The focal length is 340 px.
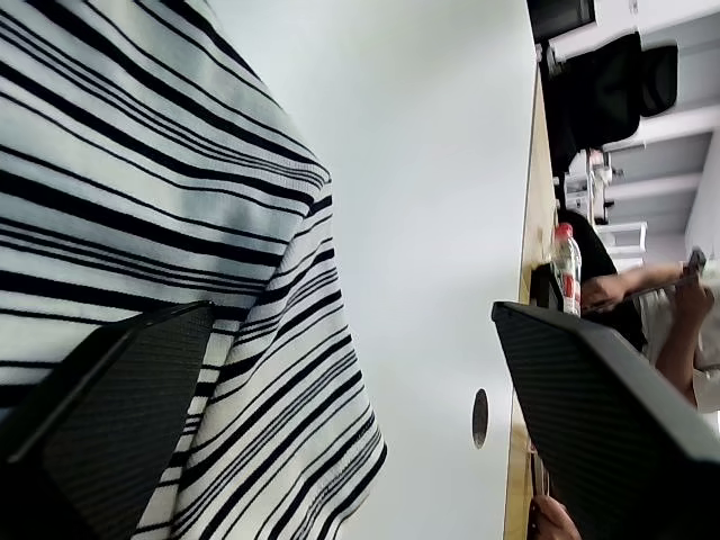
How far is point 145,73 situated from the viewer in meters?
0.09

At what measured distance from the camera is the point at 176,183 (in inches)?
3.63

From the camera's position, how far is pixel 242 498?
0.10 m

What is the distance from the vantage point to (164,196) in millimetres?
90

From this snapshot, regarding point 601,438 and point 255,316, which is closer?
point 601,438

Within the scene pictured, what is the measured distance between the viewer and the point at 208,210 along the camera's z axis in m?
0.10

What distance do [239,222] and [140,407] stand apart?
0.188 feet

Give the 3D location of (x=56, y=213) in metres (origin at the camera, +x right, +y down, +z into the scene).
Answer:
(-0.063, -0.016, 0.071)

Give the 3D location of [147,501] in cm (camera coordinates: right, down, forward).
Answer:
(-4.4, 4.4, 7.1)

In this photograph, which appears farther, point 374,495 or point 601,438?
point 374,495

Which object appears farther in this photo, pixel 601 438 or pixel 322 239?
pixel 322 239

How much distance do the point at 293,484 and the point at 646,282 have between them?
52.21 inches

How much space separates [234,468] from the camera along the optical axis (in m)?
0.10

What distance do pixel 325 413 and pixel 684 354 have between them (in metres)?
1.32

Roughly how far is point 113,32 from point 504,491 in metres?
0.45

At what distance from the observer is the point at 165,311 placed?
83mm

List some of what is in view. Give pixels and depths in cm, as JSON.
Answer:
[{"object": "striped cloth", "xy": [135, 204], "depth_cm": 8.4}]

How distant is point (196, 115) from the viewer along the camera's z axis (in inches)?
3.78
